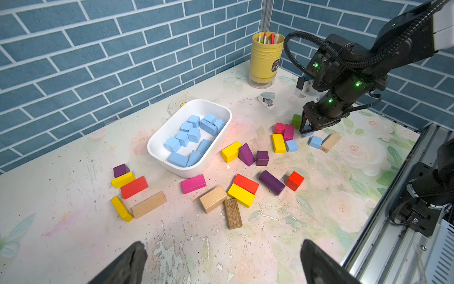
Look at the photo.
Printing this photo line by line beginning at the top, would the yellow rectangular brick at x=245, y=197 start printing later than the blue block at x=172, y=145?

yes

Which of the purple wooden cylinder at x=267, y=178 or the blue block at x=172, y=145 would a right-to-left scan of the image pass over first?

the purple wooden cylinder

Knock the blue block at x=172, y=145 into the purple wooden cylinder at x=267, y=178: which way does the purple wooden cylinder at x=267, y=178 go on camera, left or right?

right

